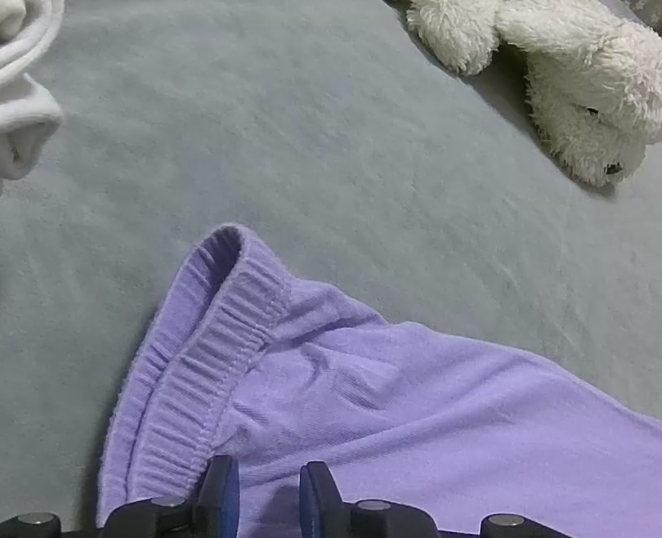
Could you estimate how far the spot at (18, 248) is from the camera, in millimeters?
164 mm.
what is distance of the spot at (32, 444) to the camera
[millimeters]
138 mm.
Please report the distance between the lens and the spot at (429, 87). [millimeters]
355 mm.
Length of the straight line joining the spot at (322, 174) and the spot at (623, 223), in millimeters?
281 mm.
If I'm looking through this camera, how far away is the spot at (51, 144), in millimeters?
189 mm.
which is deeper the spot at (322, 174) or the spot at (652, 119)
The spot at (652, 119).
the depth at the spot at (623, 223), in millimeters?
424 mm.
